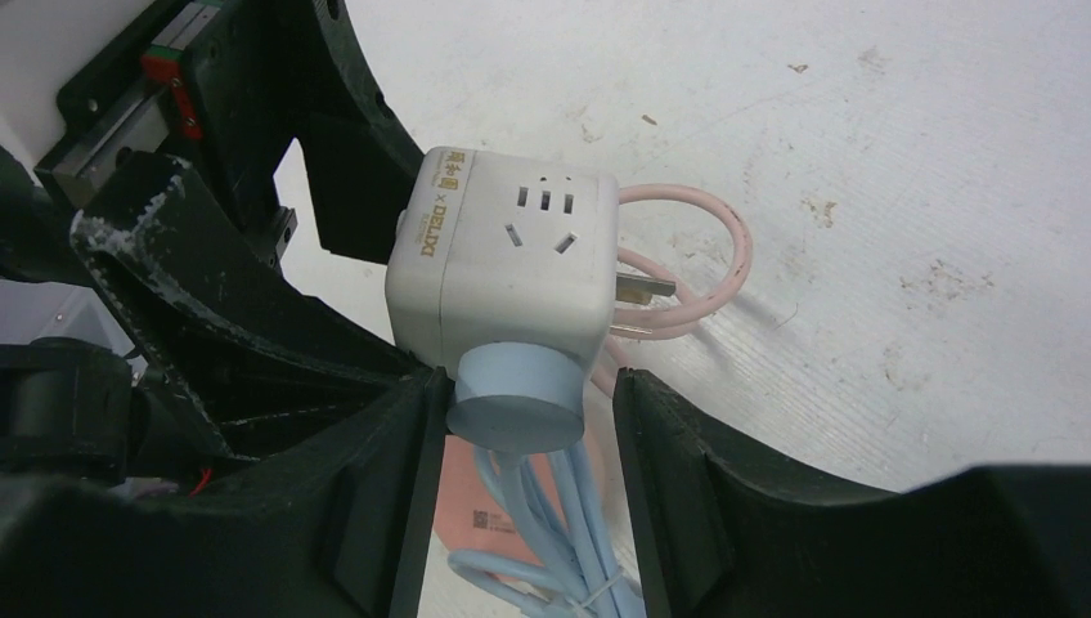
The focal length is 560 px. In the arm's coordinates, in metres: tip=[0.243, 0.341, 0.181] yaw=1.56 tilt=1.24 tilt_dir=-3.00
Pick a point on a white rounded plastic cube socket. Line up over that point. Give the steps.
White rounded plastic cube socket: pixel (502, 271)
Going straight down, the gripper lands at: (530, 376)
Error right in the picture ~ 0.002 m
Error up in the picture ~ 0.022 m
Picture right, in the arm's axes = (cos(yaw), sin(yaw)) = (cos(1.56), sin(1.56)) = (0.011, 1.000)
Picture up, in the arm's axes = (-sin(yaw), cos(yaw)) = (-1.000, 0.011)
Move = error right * picture right + error up * picture up = 0.002 * (0.011, 1.000) + 0.022 * (-1.000, 0.011) = (-0.022, 0.002) m
New position = tip + move = (0.243, 0.341) + (-0.022, 0.002) = (0.221, 0.343) m
Distance to move = sqrt((-0.022)**2 + 0.002**2) = 0.022 m
Lined up before the move (within 0.02 m)? 0.022 >= 0.02, so no
